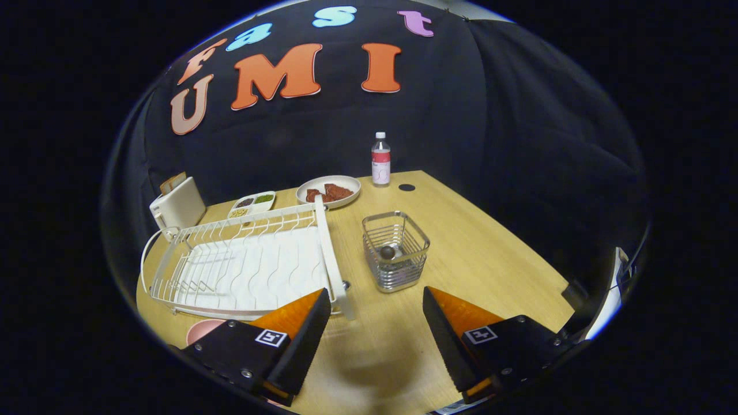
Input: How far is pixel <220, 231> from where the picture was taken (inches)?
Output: 14.3 in
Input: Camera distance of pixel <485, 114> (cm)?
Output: 62.1 cm
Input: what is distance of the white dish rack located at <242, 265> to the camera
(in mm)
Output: 296 mm
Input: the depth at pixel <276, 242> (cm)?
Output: 35.6 cm
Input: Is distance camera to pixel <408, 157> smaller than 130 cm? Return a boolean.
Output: true
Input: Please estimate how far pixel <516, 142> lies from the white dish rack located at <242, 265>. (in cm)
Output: 101.3 cm
